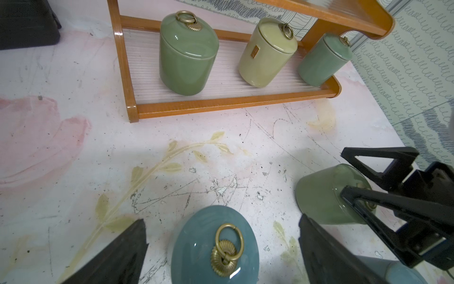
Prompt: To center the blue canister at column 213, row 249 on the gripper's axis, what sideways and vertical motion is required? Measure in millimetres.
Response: Move 8 mm to the left and 34 mm down.

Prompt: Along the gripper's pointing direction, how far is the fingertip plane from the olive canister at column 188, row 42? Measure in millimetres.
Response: Roughly 153 mm.

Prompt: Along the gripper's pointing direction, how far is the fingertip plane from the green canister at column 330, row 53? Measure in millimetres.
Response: Roughly 317 mm.

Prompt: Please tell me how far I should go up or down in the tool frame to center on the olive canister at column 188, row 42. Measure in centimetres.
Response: It's 9.8 cm up in the gripper's frame.

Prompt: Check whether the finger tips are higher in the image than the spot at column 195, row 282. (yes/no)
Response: Yes.

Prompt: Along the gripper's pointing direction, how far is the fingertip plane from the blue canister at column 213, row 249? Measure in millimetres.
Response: Roughly 8 mm.

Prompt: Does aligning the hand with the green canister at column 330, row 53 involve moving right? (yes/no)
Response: Yes

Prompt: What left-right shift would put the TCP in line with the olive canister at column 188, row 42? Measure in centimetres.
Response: About 4.2 cm to the left, I think.

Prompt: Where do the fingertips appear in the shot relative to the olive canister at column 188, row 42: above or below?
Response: In the shot, the fingertips are below the olive canister at column 188, row 42.

